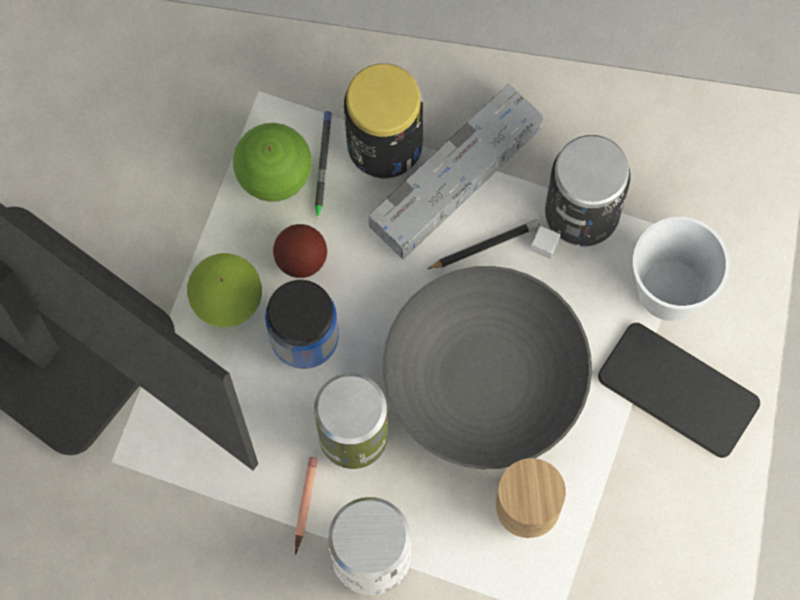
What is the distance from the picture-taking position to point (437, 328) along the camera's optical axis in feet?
7.300

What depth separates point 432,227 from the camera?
2246 mm

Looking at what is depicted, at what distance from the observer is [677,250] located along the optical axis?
7.309ft

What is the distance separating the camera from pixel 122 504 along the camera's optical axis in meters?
2.191

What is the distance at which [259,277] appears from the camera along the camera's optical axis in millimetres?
2212

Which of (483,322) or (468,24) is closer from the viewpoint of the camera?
(483,322)

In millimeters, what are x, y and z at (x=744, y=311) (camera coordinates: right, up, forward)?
(334, -11, 2239)

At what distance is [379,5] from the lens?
3057 mm

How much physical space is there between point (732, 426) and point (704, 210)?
0.720ft

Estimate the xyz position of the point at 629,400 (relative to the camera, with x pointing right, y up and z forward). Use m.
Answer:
(0.219, -0.096, 2.209)

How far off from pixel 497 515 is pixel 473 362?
150mm

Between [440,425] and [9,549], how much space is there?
42.3 cm

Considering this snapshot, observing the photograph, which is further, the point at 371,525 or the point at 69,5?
the point at 69,5

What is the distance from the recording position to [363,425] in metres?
2.086

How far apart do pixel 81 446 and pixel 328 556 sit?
0.844 feet

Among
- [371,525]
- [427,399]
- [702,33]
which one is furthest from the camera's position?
[702,33]

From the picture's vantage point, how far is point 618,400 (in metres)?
2.216

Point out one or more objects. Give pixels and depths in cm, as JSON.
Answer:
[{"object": "cylinder", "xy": [530, 498], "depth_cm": 211.7}, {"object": "cup", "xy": [679, 267], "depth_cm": 224.7}]
